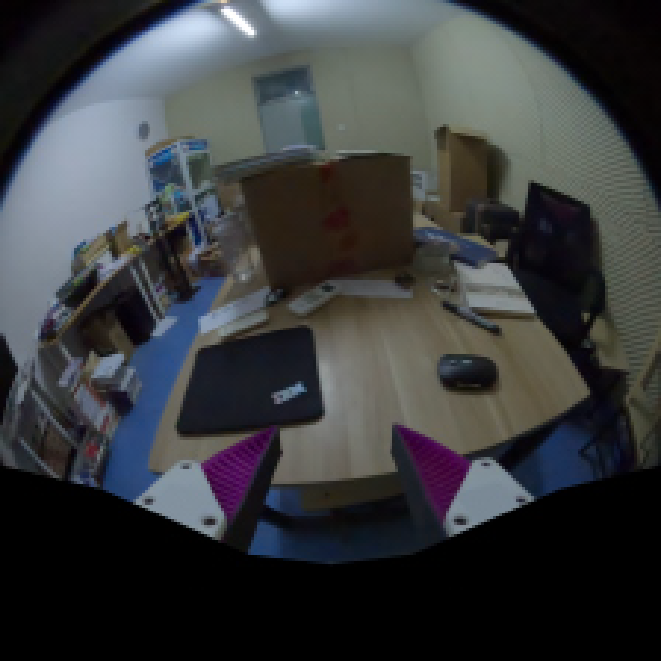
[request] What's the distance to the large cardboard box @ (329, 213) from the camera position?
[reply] 56.4 centimetres
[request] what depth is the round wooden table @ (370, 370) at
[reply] 41.5 centimetres
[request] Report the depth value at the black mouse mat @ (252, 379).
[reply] 43.0 centimetres
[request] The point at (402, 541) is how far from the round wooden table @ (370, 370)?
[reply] 76.9 centimetres
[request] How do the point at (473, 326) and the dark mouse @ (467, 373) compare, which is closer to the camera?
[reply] The dark mouse @ (467, 373)
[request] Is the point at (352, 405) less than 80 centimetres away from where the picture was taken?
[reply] Yes
